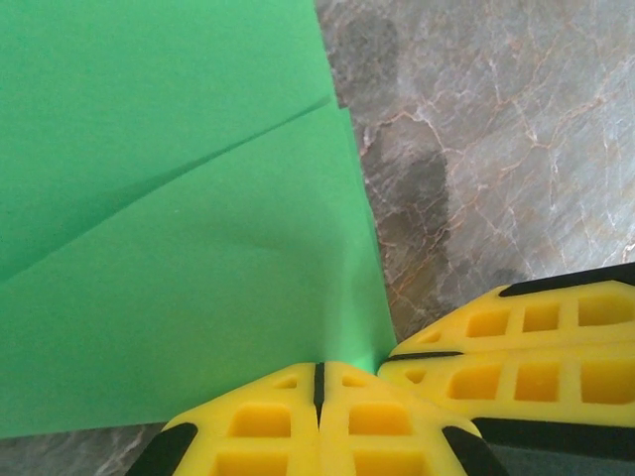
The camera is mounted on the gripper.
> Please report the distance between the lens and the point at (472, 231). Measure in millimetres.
113
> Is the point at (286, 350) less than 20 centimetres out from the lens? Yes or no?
Yes.
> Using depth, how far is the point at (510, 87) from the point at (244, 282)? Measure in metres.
0.087
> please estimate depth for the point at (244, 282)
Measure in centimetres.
7.3
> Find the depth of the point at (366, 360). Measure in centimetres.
10.1
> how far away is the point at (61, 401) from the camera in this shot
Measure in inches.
2.4
